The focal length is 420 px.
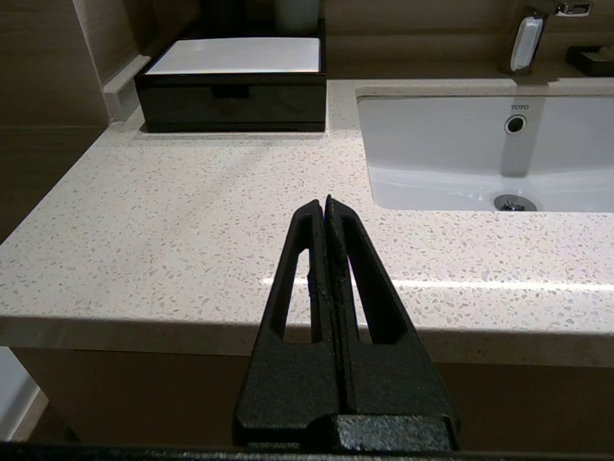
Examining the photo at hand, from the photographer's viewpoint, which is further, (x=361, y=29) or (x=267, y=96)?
(x=361, y=29)

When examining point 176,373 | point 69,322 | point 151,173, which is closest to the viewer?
point 69,322

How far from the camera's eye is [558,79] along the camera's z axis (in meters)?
0.625

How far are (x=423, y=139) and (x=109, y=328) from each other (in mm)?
530

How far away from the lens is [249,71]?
46.4 centimetres

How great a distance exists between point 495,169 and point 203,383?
22.25 inches

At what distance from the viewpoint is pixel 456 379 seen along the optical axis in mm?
327

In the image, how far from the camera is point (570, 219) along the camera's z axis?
0.367 m

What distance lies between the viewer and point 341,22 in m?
0.668

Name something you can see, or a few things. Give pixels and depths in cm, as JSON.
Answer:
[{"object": "box", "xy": [229, 89], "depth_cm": 46.5}]

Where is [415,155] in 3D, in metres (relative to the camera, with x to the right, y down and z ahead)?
(0.170, -0.118, 0.670)

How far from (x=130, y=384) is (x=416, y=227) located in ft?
0.927

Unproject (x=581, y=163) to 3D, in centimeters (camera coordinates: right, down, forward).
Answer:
(42.8, -10.4, 66.8)

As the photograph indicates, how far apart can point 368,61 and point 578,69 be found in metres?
0.315

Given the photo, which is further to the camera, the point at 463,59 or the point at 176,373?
the point at 463,59

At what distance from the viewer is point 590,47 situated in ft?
2.211

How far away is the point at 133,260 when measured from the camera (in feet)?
1.070

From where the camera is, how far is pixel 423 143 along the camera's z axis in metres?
0.659
